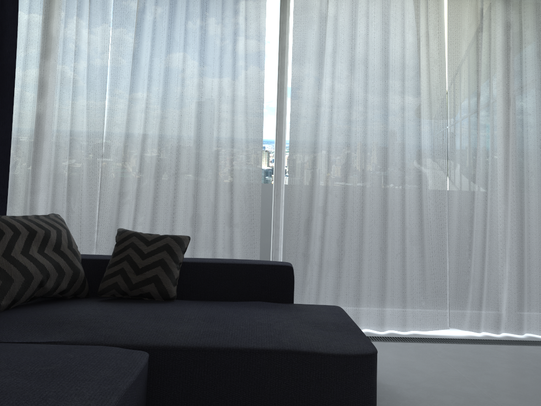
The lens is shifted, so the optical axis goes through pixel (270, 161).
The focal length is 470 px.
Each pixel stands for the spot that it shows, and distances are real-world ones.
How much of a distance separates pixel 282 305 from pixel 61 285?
1089 millimetres

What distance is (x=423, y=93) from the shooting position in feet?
10.9

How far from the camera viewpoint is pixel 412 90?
330 cm

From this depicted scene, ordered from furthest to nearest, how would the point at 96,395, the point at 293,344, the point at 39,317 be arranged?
the point at 39,317
the point at 293,344
the point at 96,395

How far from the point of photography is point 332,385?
170 cm

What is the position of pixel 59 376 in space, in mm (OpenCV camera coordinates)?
(-602, 612, 1330)

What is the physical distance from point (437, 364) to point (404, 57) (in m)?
1.99

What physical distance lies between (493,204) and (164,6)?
2740 mm

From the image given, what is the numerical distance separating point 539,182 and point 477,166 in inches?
18.1

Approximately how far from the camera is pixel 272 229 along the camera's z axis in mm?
3307

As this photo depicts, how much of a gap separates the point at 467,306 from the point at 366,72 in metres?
1.74

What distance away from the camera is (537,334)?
10.4ft

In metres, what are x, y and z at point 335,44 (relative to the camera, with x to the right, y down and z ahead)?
(0.46, -0.82, 3.30)

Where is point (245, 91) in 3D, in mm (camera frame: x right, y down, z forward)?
(-173, -490, 3289)

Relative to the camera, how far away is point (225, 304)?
233 centimetres

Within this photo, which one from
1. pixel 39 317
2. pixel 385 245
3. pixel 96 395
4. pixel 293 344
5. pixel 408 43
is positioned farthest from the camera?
pixel 408 43

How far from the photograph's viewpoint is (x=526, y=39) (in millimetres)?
3412

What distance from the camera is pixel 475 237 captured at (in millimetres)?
3249

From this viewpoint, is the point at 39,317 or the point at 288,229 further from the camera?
the point at 288,229

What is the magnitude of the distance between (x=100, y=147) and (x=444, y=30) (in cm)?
258

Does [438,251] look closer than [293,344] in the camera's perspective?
No

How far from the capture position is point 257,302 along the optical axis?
2383 millimetres

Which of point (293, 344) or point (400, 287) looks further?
point (400, 287)
